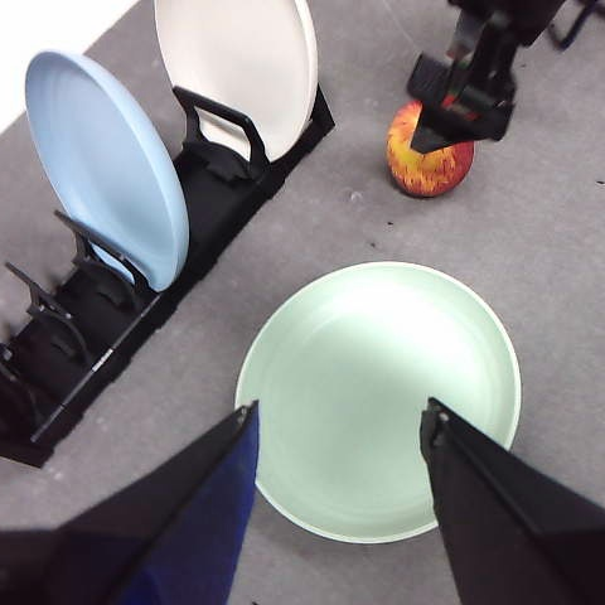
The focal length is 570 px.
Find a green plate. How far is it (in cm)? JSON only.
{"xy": [345, 366], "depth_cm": 43.3}
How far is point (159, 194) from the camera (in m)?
0.418
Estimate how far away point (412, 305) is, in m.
0.436
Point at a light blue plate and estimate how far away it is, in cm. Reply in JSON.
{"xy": [103, 156], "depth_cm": 48.3}
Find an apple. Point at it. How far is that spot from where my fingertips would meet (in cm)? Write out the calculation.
Where the fingertips would meet: pixel (341, 419), depth ~ 13.3 cm
Apple: pixel (424, 175), depth ~ 44.8 cm
Ahead = object depth - fingertip depth = 44.8 - 13.3 = 31.5 cm
Right of the fingertips ~ 6.4 cm
Down from the fingertips ~ -12.7 cm
Straight-line distance = sqrt(ahead**2 + right**2 + down**2) = sqrt(31.5**2 + 6.4**2 + (-12.7)**2) = 34.6 cm
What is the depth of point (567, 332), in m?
0.399
